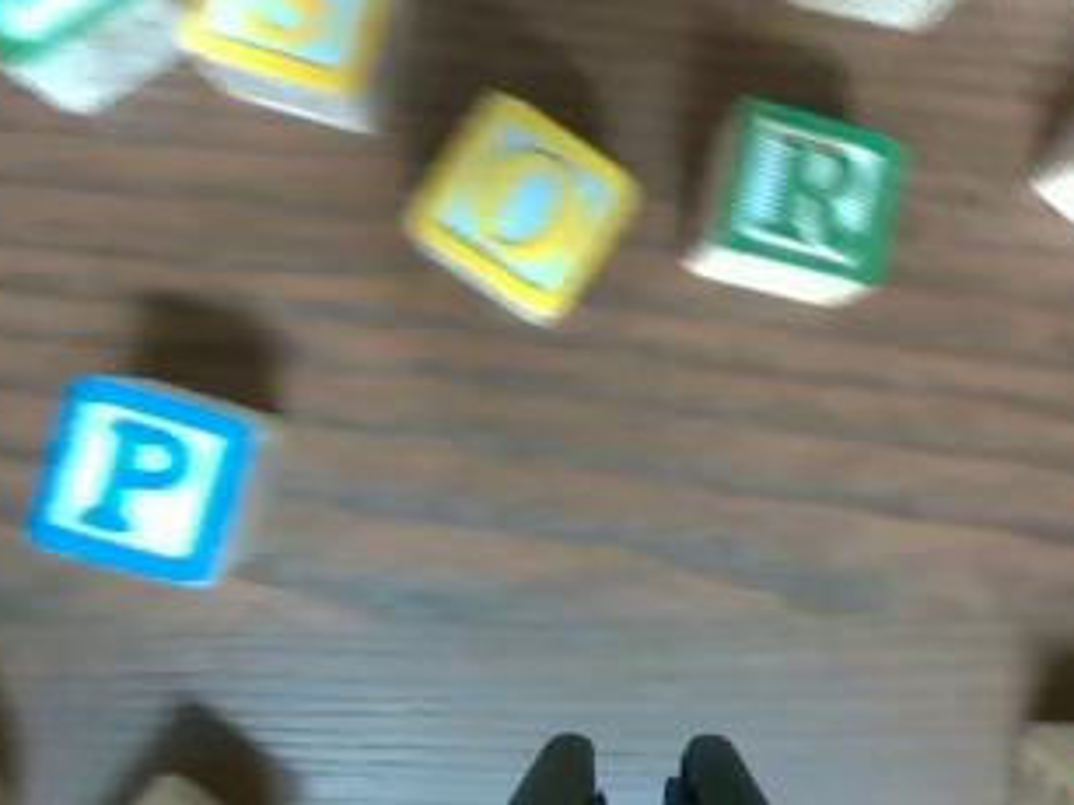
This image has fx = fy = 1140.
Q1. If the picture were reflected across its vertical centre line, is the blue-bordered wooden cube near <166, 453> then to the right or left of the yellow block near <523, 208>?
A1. Right.

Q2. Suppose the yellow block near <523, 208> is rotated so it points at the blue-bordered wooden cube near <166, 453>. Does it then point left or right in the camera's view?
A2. Left.

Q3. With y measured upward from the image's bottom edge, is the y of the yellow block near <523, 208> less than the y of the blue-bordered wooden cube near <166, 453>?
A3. No.

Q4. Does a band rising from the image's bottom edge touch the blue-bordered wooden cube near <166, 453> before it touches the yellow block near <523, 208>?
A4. Yes.

